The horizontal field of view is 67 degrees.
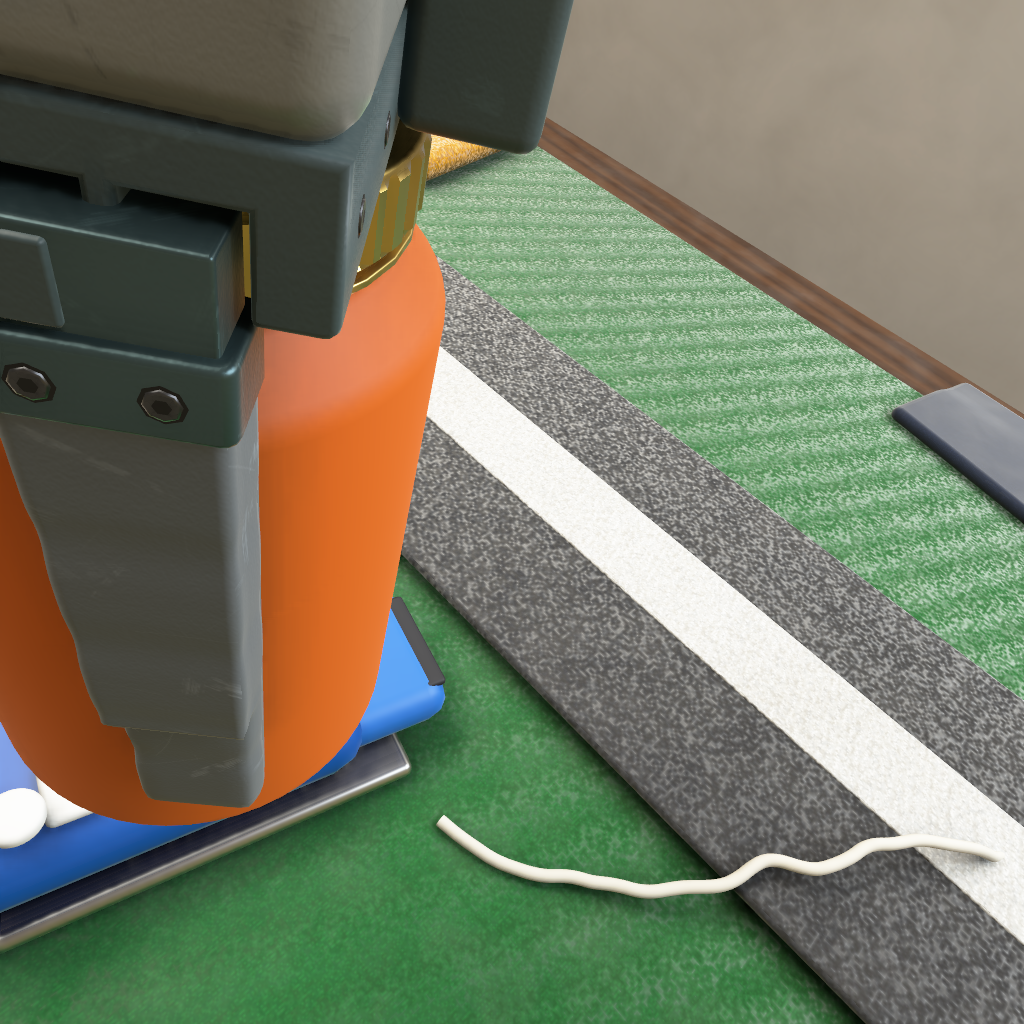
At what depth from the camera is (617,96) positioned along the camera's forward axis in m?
2.023

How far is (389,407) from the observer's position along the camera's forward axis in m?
0.137

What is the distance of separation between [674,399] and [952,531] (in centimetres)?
32.4

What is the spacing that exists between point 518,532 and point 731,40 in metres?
1.624

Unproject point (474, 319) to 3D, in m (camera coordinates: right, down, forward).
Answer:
(-0.042, -0.215, 0.868)

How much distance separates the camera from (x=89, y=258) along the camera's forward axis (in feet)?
0.234

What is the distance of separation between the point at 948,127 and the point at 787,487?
46.70 inches

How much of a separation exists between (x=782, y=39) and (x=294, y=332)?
6.532 ft

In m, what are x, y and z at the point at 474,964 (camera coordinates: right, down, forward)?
(-0.022, 0.263, 0.452)

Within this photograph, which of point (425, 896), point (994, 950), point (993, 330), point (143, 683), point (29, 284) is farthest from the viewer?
point (993, 330)

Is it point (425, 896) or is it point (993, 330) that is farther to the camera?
point (993, 330)

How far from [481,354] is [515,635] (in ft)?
1.160

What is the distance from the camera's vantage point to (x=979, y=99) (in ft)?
4.877

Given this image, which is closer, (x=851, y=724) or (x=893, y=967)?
(x=893, y=967)

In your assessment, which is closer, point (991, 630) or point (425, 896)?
point (425, 896)

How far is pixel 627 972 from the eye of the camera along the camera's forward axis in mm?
466

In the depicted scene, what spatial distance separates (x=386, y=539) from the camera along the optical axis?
173 millimetres

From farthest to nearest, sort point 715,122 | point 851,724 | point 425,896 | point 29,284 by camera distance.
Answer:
point 715,122, point 851,724, point 425,896, point 29,284

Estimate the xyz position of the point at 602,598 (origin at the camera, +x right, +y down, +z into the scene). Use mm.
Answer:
(74, 71, 633)

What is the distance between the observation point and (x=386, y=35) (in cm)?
7.4

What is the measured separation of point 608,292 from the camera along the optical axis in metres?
1.002

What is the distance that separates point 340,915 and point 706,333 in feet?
2.579

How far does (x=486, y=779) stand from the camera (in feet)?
1.733
